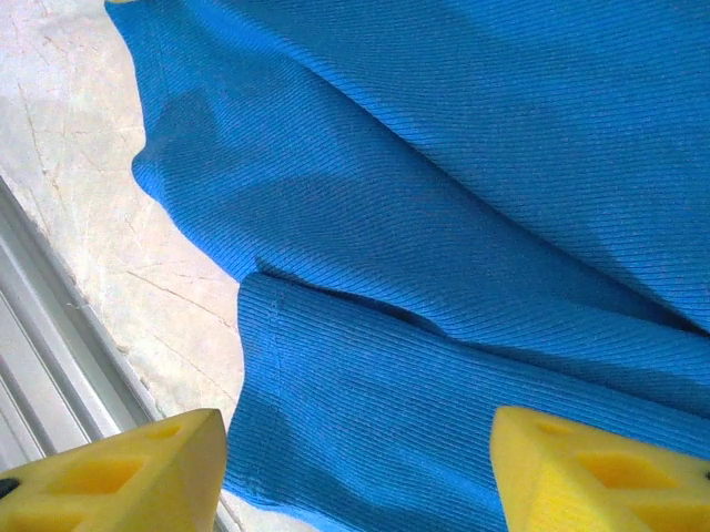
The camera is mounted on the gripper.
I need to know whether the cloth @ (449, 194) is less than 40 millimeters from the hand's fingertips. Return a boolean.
false
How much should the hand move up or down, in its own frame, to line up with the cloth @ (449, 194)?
up by 32 millimeters
